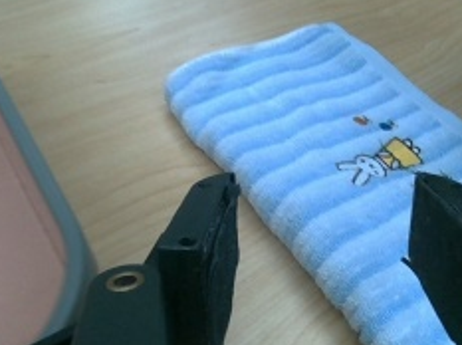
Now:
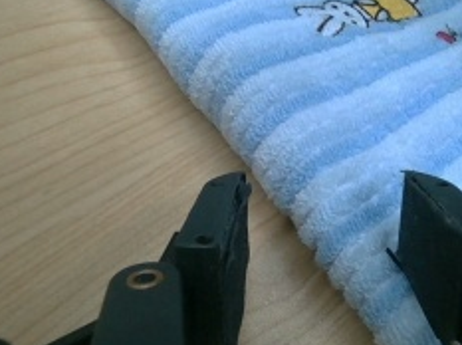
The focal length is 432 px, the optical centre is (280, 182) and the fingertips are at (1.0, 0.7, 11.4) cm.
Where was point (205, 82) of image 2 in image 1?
[282, 220]
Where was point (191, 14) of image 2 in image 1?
[270, 172]
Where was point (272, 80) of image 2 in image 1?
[327, 221]
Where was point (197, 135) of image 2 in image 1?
[272, 252]
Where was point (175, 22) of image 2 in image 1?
[260, 178]
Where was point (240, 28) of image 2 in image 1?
[304, 184]
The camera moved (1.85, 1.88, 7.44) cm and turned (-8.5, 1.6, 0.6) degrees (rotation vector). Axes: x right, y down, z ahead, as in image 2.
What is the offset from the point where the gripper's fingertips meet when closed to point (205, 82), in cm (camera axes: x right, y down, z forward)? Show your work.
Same point in image 1: (282, 220)
Lens distortion: small
Corrected for the turn = (282, 220) rotated by (8.5, -1.6, -0.6) degrees = (270, 156)
Parallax in y = 156 - 82 = 74 px
Pixels from centre = 156 - 182 = -26 px
Depth = (focal length * move down - pixels from centre * move ahead) / parallax = (432 * 1.88 - (-26) * 7.44) / 74 = (812.16 - (-193.44)) / 74 = 1005.6 / 74 = 13.6 cm
Right of the camera = (x - centre x) * depth / focal length = (205 - 280) * 13.6 / 432 = -2.4 cm
Down from the camera = (y - centre y) * depth / focal length = (82 - 182) * 13.6 / 432 = -3.1 cm
Offset = (right, down, depth) - fingertips = (-2.4, -3.1, 13.6) - (1.0, 0.7, 11.4) = (-3.4, -3.8, 2.2) cm
Between the fingers? no
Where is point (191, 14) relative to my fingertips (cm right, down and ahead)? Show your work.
Same point in image 1: (270, 172)
Lens distortion: small
Corrected for the turn = (270, 172) rotated by (8.5, -1.6, -0.6) degrees = (257, 107)
Parallax in y = 107 - 14 = 93 px
Pixels from centre = 107 - 182 = -75 px
Depth = (focal length * move down - pixels from centre * move ahead) / parallax = (432 * 1.88 - (-75) * 7.44) / 93 = (812.16 - (-558)) / 93 = 1370.16 / 93 = 14.7 cm
Right of the camera = (x - centre x) * depth / focal length = (191 - 280) * 14.7 / 432 = -3.0 cm
Down from the camera = (y - centre y) * depth / focal length = (14 - 182) * 14.7 / 432 = -5.7 cm
Offset = (right, down, depth) - fingertips = (-3.0, -5.7, 14.7) - (1.0, 0.7, 11.4) = (-4.0, -6.4, 3.3) cm
Between the fingers? no
